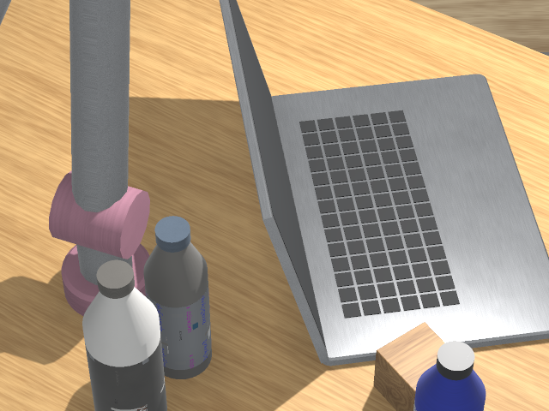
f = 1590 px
Query: The laptop seen at (393, 209) to the bottle seen at (123, 344), how far?
Result: Estimated: 1.3 feet.
Query: The point at (141, 86) to the point at (7, 364), how far?
Result: Estimated: 1.3 feet.
Query: The point at (360, 398) to the point at (220, 98), how far?
Result: Estimated: 1.4 feet.
Query: The point at (298, 402) to the point at (42, 317), how far?
Result: Estimated: 0.9 feet.
Query: How far into the scene is the laptop seen at (393, 209), counting from the camera?
Result: It's roughly 5.2 feet from the lens.
Query: closer one? the bottle seen at (123, 344) / the point at (220, 98)
Result: The bottle seen at (123, 344) is nearer.
